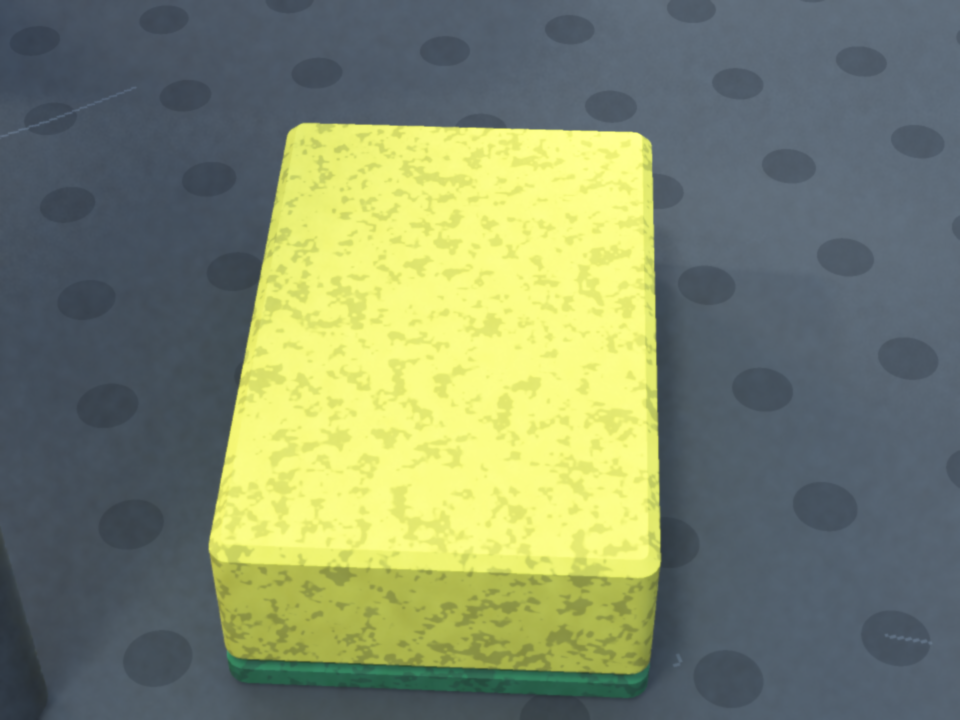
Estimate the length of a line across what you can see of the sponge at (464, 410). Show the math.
Real size: about 7.1 cm
Edge pixels: (236, 403), (656, 416)
Size in the image = sqrt((656 - 236)^2 + (416 - 403)^2) = 420 px
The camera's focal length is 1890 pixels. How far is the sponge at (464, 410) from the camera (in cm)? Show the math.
Distance from the camera = focal length * real size / size in the image = 1890 * 7.1 / 420 = 31.9 cm
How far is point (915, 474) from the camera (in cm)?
35.7
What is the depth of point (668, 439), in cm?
36.3
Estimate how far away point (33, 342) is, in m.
0.38
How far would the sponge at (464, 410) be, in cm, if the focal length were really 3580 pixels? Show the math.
Distance from the camera = focal length * real size / size in the image = 3580 * 7.1 / 420 = 60.5 cm
